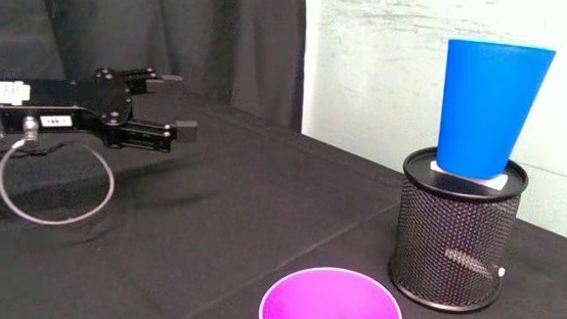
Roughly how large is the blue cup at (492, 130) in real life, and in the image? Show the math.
Real size ≈ 8.2 cm
Edges: (487, 178), (502, 44)
Size in pixels = √((502 - 487)² + (178 - 44)²) = 135 px
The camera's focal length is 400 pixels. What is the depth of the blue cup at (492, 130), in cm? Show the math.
Distance = focal length × real size / size in pixels = 400 × 8.2 / 135 = 24.3 cm
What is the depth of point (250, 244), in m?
0.371
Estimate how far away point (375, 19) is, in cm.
80.7
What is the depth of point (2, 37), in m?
0.631
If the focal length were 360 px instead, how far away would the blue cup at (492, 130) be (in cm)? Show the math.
Distance = focal length × real size / size in pixels = 360 × 8.2 / 135 = 21.9 cm
